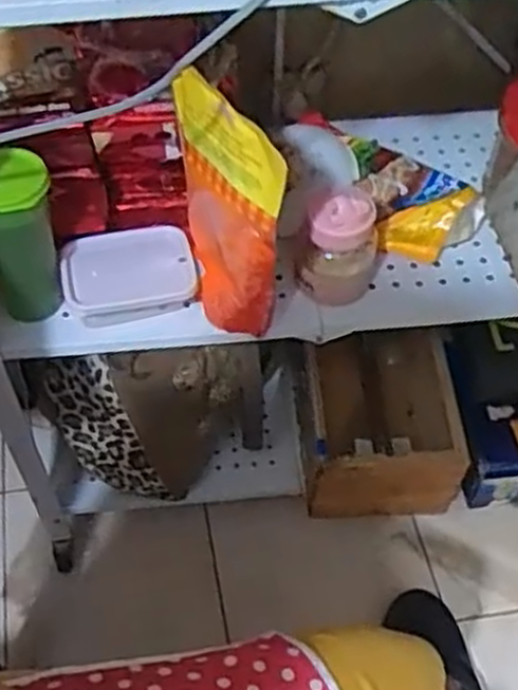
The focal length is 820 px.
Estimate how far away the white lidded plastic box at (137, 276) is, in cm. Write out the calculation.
Endpoints: (62, 287), (195, 263)
Real span ≈ 13.9 cm
Span in pixels = sqrt((195 - 62)^2 + (287 - 263)^2) = 135 px
Depth = focal length * real span / span in pixels = 820 * 13.9 / 135 = 84.4 cm
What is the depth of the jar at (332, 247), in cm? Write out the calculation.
Endpoints: (337, 190), (337, 306)
Real span ≈ 11.5 cm
Span in pixels = 306 - 190 = 116 px
Depth = focal length * real span / span in pixels = 820 * 11.5 / 116 = 81.3 cm
